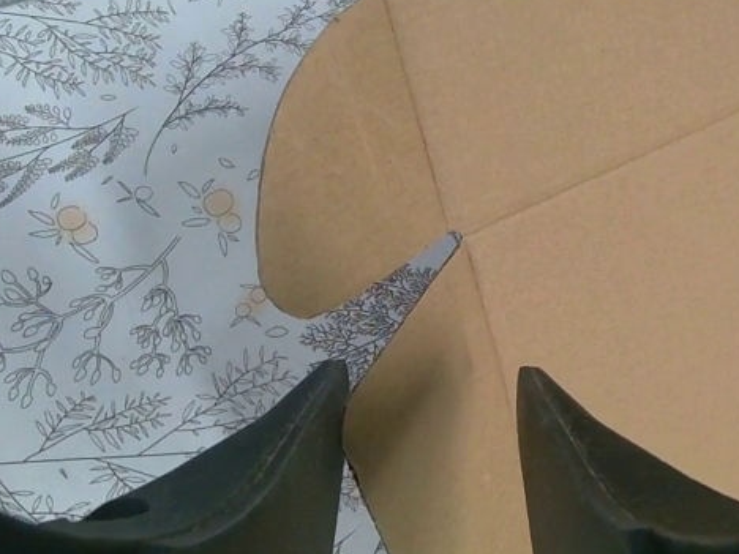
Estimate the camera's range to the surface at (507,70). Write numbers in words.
fifteen centimetres
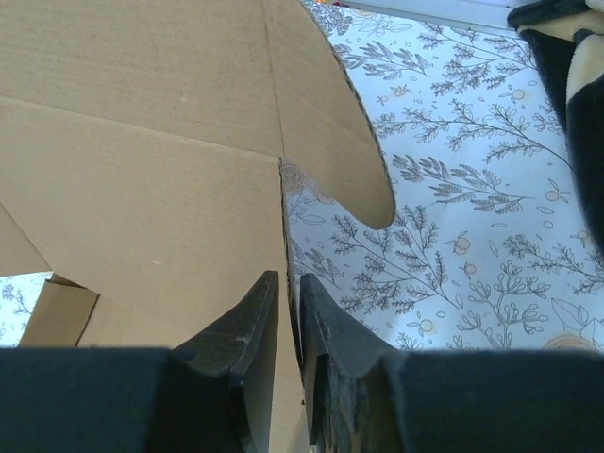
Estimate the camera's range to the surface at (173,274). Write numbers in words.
twenty-four centimetres
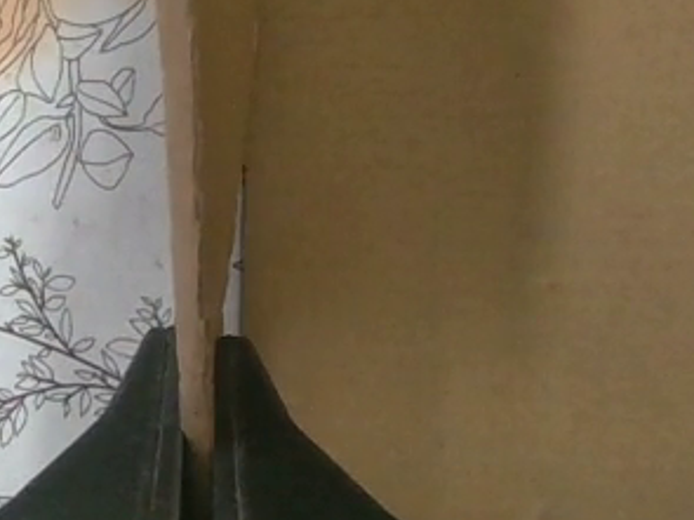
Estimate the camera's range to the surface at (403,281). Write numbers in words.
sixteen centimetres
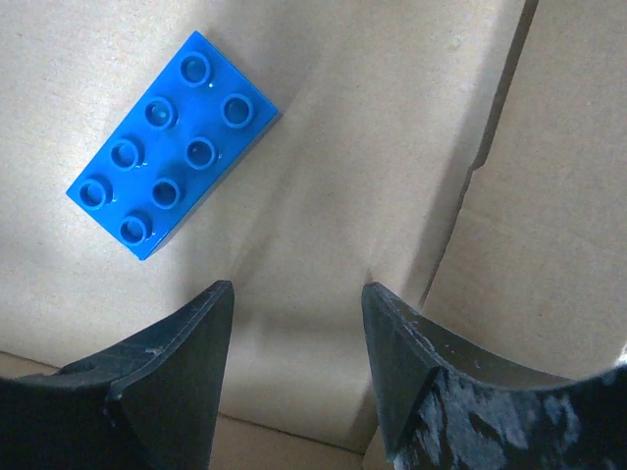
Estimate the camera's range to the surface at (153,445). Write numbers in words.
seven centimetres
